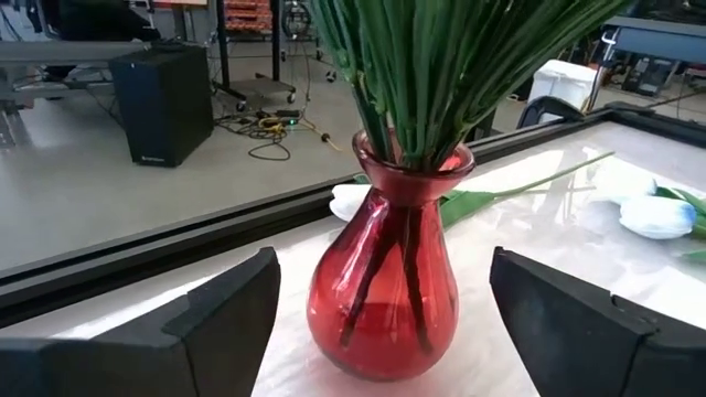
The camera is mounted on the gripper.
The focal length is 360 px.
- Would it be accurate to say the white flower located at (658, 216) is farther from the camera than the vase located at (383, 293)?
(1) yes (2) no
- 1
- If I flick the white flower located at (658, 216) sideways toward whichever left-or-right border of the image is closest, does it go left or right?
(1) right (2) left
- 1
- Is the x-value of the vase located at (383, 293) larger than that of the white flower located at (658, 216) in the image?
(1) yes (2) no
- 2
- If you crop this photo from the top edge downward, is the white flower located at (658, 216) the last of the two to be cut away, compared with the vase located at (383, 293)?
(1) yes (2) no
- 2
